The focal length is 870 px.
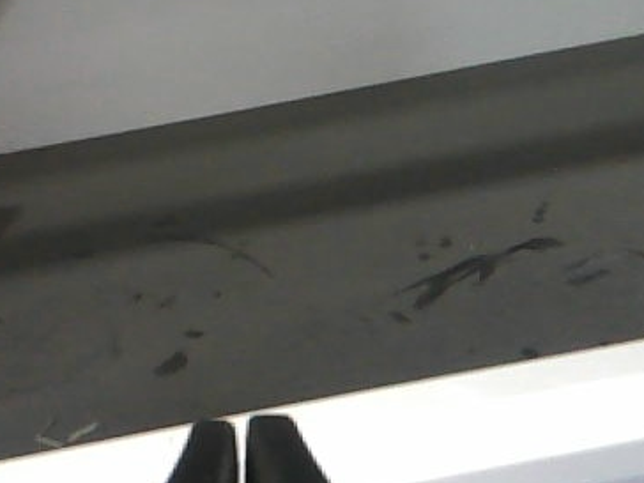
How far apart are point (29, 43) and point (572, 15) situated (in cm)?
66.4

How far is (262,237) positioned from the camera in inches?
26.37

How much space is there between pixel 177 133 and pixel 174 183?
0.200 meters

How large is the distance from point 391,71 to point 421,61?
1.54 inches

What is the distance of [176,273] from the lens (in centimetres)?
62.7

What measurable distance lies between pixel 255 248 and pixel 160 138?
0.415 meters

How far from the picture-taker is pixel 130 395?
472 mm

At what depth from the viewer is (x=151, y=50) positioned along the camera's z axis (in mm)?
1045

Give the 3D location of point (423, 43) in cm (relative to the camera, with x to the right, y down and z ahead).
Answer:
(12.5, -24.5, 110.0)

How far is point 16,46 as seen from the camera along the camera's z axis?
3.336 ft

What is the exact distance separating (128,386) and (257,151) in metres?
0.466

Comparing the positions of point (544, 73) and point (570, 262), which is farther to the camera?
point (544, 73)

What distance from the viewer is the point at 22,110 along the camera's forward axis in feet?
3.443

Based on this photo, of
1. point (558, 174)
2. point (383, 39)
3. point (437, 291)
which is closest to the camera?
point (437, 291)

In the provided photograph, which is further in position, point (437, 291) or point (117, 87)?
point (117, 87)

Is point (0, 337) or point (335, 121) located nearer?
point (0, 337)

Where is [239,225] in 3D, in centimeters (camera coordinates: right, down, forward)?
(-6.6, -1.3, 70.3)

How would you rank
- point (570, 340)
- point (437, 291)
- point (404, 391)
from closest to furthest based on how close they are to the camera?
point (404, 391) → point (570, 340) → point (437, 291)

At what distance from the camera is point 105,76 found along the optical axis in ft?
3.441

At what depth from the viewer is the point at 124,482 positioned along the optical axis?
37.1 cm

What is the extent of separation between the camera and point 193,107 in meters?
1.082

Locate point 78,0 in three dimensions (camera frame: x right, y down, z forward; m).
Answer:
(-0.285, -0.282, 1.007)

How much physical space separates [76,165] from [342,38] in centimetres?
36.1
